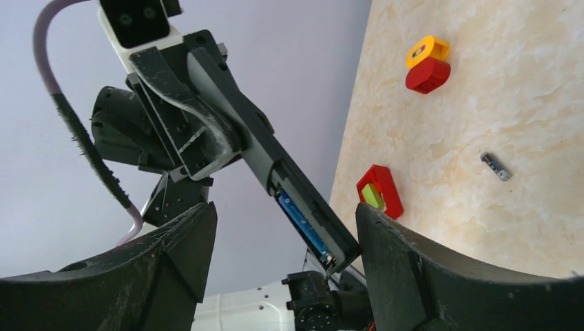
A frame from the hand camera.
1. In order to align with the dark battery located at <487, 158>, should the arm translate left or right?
right
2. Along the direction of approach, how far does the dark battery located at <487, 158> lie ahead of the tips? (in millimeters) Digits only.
152
